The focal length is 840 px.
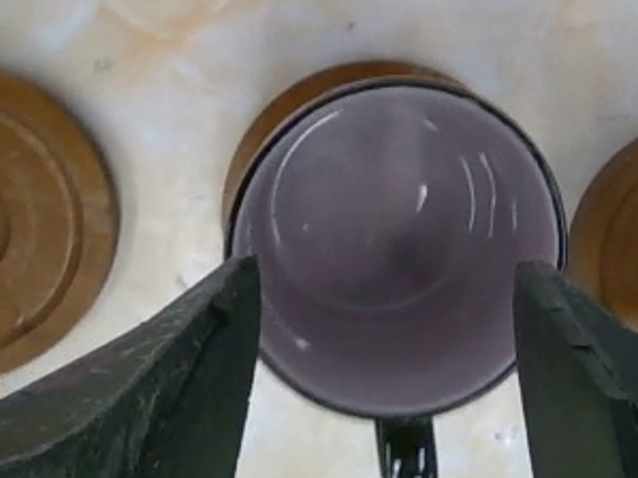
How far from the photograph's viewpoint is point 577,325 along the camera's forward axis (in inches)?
4.17

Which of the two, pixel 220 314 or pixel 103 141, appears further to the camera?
pixel 103 141

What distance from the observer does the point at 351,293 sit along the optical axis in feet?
0.968

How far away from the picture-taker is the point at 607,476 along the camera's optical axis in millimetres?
84

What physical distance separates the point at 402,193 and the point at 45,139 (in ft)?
0.401

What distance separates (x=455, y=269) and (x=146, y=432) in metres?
0.208

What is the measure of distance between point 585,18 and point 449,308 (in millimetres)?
121

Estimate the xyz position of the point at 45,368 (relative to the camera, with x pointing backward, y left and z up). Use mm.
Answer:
(-313, 96, -45)

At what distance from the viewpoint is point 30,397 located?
9.1 centimetres

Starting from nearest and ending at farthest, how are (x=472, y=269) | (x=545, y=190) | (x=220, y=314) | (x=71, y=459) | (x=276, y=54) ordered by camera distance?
(x=71, y=459) → (x=220, y=314) → (x=545, y=190) → (x=472, y=269) → (x=276, y=54)

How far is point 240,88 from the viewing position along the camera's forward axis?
11.69 inches

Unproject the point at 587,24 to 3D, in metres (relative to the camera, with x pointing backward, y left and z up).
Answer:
(-0.297, -0.100, 0.080)

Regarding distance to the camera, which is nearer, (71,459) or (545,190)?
(71,459)

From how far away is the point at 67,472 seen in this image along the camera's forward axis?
0.217 ft

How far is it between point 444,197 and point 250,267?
161mm

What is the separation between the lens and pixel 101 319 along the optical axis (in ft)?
1.020

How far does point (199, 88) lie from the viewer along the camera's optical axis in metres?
0.296

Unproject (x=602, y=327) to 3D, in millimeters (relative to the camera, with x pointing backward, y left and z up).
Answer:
(-104, -36, -11)

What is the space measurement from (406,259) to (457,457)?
85 millimetres

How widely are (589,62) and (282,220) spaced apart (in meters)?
0.128

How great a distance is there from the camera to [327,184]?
0.961 feet

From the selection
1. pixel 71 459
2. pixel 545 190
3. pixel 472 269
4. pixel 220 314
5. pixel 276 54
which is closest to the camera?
pixel 71 459

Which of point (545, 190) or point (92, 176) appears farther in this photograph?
point (92, 176)
